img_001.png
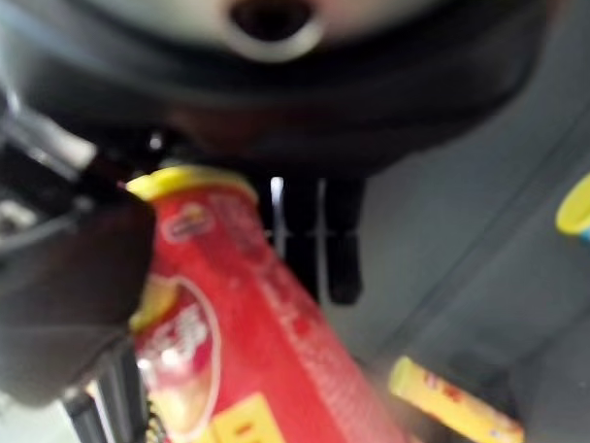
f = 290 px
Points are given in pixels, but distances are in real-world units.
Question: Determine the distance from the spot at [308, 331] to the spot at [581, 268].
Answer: 52.9 cm

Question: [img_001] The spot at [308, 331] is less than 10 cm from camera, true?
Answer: yes

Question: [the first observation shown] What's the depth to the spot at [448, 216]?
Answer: 47.5 cm

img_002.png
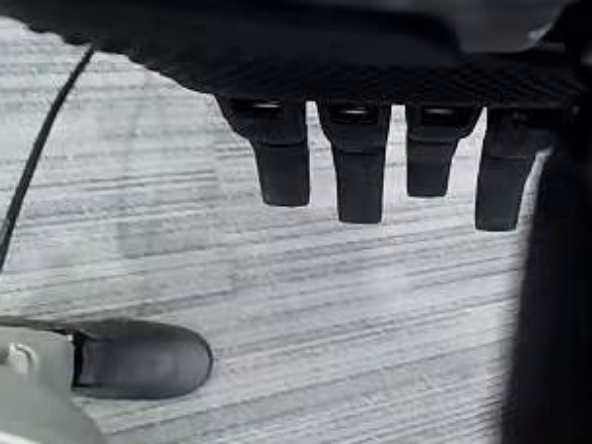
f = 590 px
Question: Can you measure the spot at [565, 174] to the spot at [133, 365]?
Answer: 49.9 cm

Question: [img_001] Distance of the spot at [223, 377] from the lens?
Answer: 6.5 cm

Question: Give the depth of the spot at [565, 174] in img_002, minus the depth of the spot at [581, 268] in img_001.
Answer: -34.5 cm

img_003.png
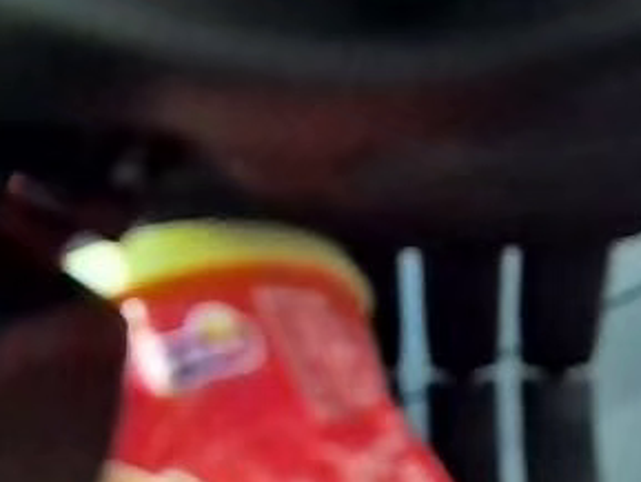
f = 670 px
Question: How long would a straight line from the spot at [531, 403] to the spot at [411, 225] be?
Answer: 5.1 cm

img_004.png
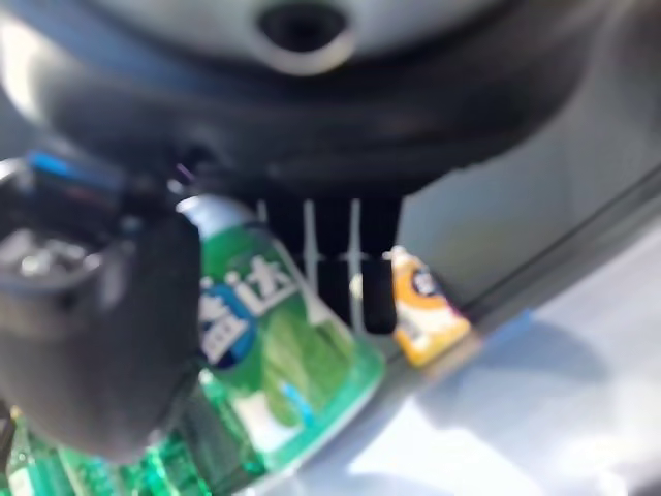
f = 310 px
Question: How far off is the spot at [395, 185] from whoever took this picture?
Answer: 6.9 cm

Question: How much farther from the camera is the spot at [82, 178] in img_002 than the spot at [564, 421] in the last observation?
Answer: 46.5 cm

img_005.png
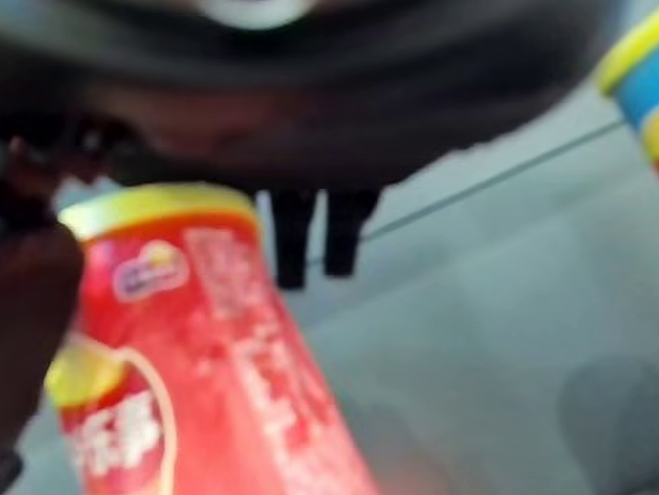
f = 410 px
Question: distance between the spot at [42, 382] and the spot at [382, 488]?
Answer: 22.4 cm

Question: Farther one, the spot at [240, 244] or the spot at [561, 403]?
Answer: the spot at [561, 403]

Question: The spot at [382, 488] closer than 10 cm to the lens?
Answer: no

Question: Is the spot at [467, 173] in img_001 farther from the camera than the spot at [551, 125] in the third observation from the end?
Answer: yes

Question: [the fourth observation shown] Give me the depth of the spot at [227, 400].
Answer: 7.1 cm

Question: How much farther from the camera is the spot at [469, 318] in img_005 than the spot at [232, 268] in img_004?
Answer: 18.6 cm

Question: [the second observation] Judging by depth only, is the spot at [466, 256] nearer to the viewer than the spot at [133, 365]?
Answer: no

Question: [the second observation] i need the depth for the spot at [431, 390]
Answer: 62.4 cm

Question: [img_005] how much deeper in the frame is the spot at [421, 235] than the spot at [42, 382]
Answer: 20.9 cm

